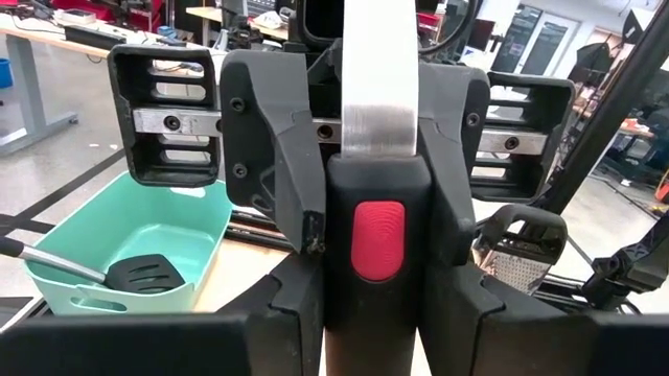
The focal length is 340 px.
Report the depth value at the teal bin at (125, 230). Approximately 56.5 centimeters
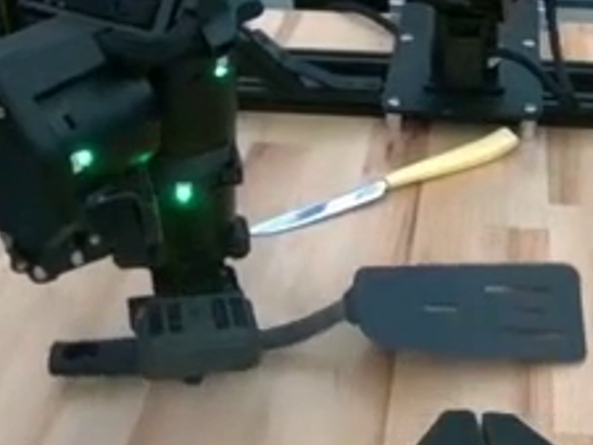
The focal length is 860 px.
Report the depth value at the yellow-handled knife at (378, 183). Approximately 63.1 centimeters
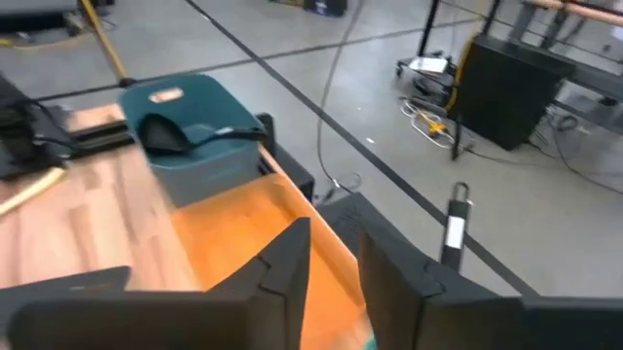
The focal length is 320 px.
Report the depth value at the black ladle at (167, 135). Approximately 62.3 centimeters
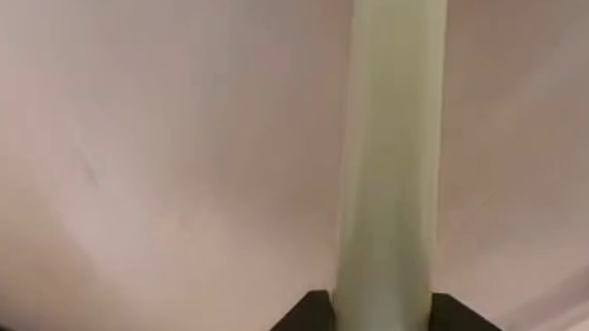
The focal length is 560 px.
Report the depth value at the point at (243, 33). Approximately 9.4 centimeters
